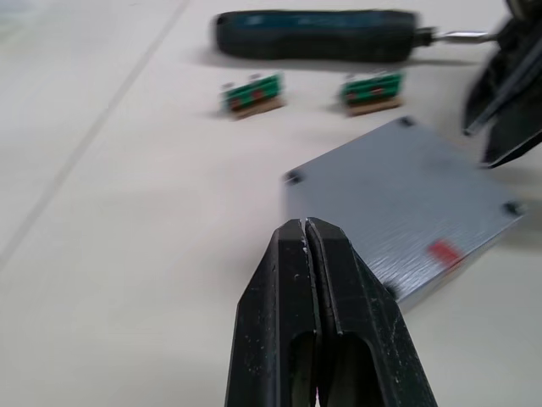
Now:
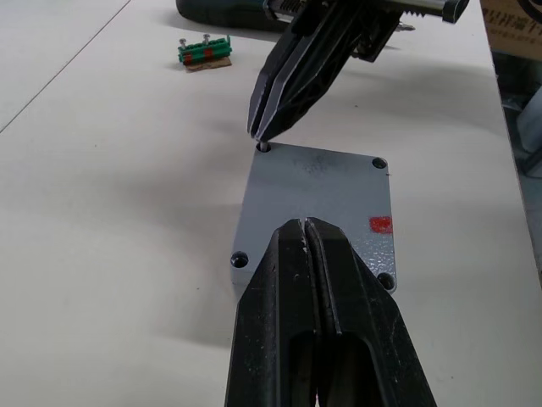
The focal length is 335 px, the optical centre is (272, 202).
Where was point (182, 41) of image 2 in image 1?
[229, 85]
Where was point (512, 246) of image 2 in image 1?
out of view
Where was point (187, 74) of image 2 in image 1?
[235, 121]
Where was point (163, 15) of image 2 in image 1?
[200, 53]
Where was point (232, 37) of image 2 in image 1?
[284, 73]
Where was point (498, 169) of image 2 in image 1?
out of view
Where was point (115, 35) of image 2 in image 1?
[149, 82]
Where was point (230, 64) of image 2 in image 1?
[283, 104]
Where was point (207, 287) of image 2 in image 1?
out of view
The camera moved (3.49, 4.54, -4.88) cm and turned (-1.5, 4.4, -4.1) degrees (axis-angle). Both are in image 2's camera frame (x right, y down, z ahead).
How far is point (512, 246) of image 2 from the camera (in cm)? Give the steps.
In image 1: out of view, so can't triangulate
Depth ≈ 21.8 cm
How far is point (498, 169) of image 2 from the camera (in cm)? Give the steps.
In image 1: out of view, so can't triangulate
Depth ≈ 25.6 cm
